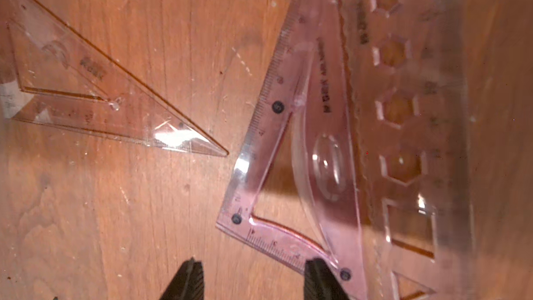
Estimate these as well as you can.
If the purplish set square @ column 331, row 124 were nudged slightly to the left in the image, would the gap between it and the long stencil ruler @ column 437, row 56 in the photo shrink?
A. no B. yes
=> A. no
Cutting the photo along a vertical line between the purplish set square @ column 331, row 124 and the long stencil ruler @ column 437, row 56, which half, right or left, would the long stencil ruler @ column 437, row 56 end up in?
A. left B. right
=> B. right
